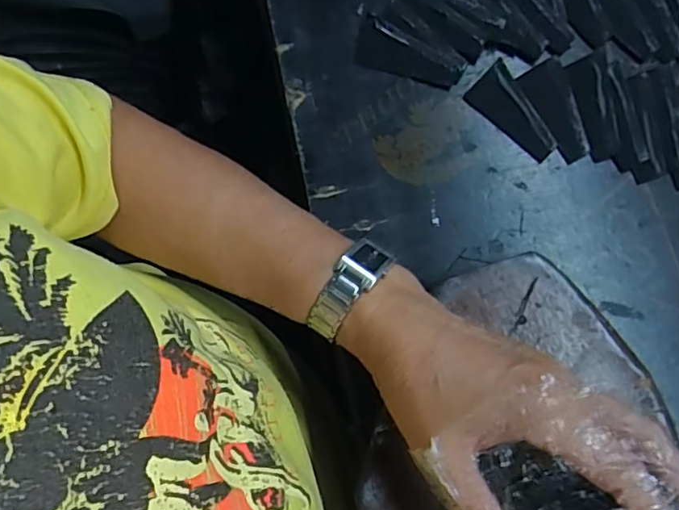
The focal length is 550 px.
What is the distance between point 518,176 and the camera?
351 millimetres

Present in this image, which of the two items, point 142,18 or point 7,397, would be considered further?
point 142,18

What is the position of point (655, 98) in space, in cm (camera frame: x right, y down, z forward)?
(19.7, -9.8, 35.5)

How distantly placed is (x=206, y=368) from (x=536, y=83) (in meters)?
0.274

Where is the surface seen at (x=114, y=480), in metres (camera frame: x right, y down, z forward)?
(-0.073, 0.073, 0.174)

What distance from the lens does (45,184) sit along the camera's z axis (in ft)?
0.812

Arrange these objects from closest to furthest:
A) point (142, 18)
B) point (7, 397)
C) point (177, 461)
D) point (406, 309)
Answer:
point (7, 397) < point (177, 461) < point (406, 309) < point (142, 18)

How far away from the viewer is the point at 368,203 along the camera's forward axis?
0.349 meters

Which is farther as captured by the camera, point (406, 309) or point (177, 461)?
point (406, 309)

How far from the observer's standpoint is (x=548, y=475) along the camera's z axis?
23.0cm

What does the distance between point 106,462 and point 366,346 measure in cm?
13.2

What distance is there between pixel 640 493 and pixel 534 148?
209mm

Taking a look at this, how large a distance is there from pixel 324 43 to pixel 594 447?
284 mm

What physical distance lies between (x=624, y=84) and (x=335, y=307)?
240mm

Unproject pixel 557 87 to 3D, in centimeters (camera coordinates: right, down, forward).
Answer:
(13.9, -10.7, 35.9)

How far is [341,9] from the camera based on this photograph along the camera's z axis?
1.228 feet

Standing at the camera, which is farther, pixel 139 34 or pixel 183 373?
pixel 139 34

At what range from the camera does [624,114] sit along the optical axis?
1.160 feet

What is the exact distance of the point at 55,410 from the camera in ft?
0.545

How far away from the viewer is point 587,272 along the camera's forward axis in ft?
1.120

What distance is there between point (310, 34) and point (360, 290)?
195 mm

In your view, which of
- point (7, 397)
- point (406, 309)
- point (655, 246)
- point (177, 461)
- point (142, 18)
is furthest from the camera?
point (142, 18)

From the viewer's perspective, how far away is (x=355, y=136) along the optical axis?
0.357 m
